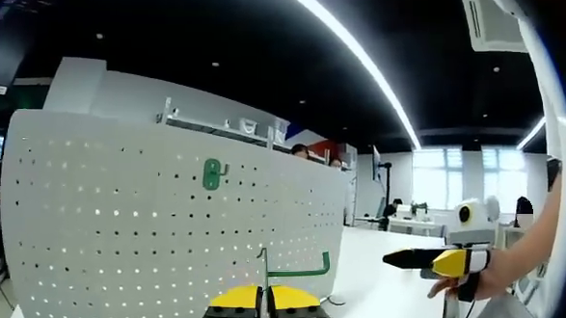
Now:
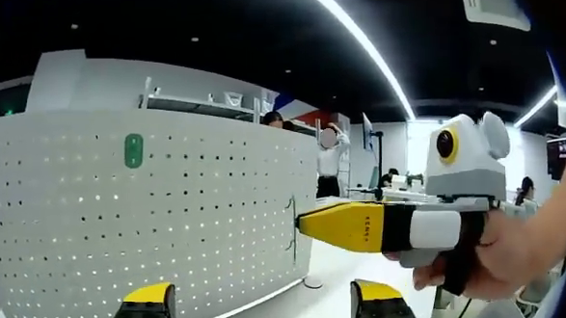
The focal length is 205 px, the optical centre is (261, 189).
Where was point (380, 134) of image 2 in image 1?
[388, 165]
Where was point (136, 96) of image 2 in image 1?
[153, 115]
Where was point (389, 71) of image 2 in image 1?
[397, 103]
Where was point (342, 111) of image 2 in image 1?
[350, 141]
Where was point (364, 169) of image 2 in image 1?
[372, 199]
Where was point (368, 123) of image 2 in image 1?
[377, 155]
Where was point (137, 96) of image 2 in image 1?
[154, 115]
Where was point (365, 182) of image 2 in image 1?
[373, 212]
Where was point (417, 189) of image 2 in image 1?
[422, 217]
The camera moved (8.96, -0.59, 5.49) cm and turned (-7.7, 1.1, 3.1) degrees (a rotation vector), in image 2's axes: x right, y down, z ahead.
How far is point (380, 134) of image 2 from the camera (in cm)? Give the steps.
In image 1: (388, 165)
Lens distortion: too large to triangulate
Depth ≈ 184.2 cm
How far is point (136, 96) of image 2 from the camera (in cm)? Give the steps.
In image 1: (153, 115)
Lens distortion: too large to triangulate
Depth ≈ 213.5 cm
